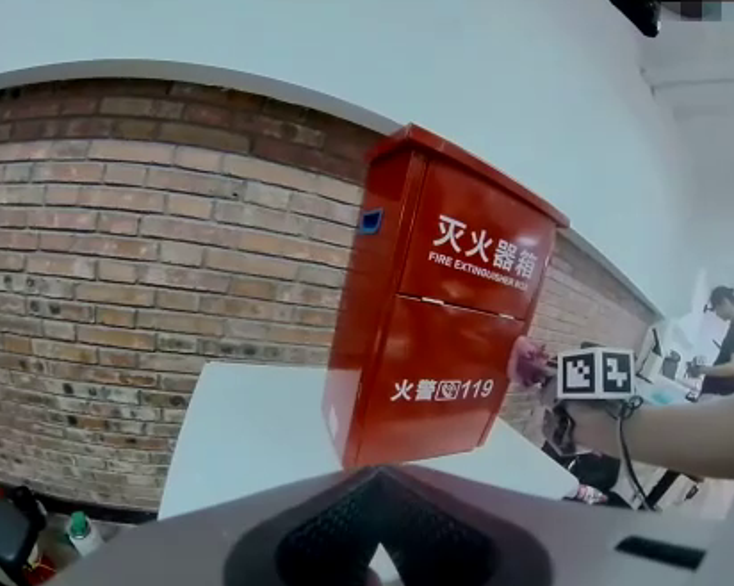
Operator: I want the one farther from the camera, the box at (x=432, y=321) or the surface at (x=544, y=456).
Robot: surface at (x=544, y=456)
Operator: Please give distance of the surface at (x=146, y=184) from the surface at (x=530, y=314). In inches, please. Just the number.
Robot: 35.5
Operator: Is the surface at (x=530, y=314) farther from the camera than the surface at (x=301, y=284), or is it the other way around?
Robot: surface at (x=301, y=284)
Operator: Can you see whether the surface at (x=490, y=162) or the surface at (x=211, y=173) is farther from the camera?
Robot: surface at (x=490, y=162)
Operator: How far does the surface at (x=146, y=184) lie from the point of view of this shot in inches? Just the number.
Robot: 21.4
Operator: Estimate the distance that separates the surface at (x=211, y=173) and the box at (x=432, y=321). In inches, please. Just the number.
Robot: 24.4
